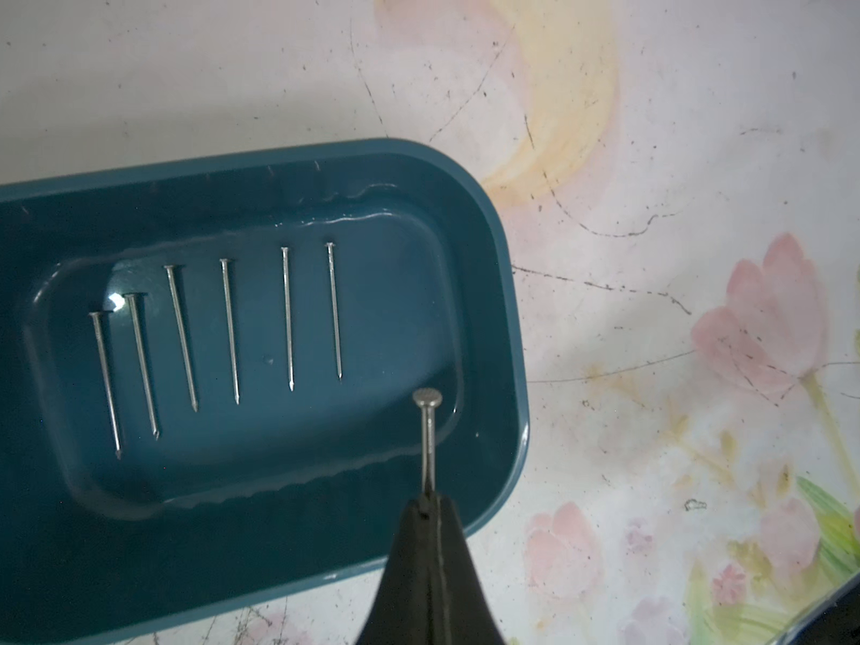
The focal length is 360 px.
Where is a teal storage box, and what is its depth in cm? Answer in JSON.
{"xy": [493, 346], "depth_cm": 17.4}
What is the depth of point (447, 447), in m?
0.22
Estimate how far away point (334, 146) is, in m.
0.14
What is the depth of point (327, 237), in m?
0.20
